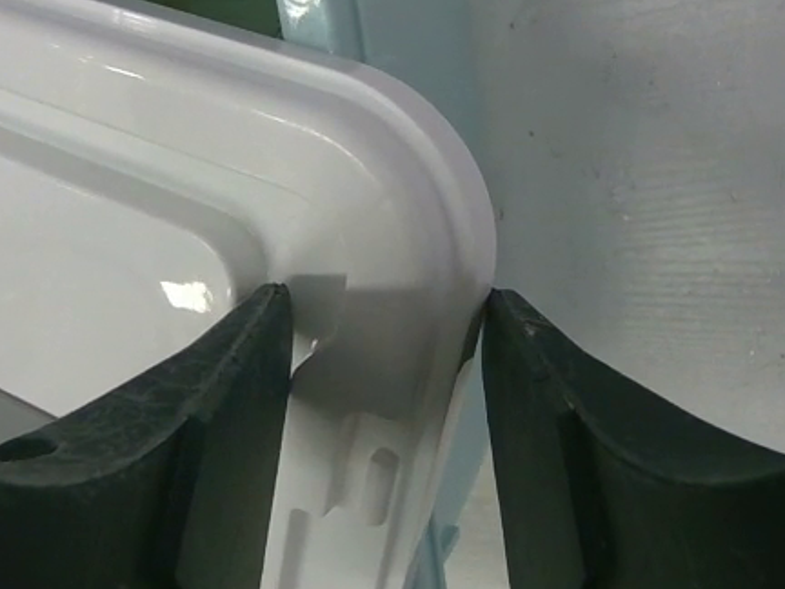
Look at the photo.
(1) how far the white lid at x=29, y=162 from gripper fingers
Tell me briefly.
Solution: My estimate: 0.078 m.
